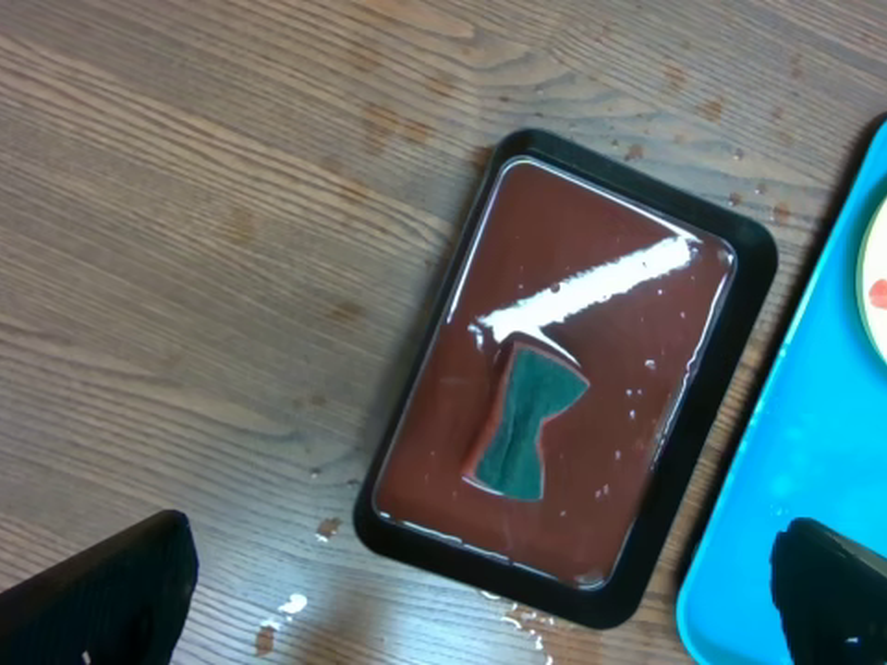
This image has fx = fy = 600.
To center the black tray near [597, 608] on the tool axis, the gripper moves 3 inches right and 10 inches down.
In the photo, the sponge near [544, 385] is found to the right of the gripper.
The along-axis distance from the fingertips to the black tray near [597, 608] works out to 8 inches.
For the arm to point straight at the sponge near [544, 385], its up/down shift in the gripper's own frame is 5 inches down.
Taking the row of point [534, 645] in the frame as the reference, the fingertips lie above it.
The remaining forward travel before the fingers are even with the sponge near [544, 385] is 11 inches.
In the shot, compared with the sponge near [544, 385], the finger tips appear lower.
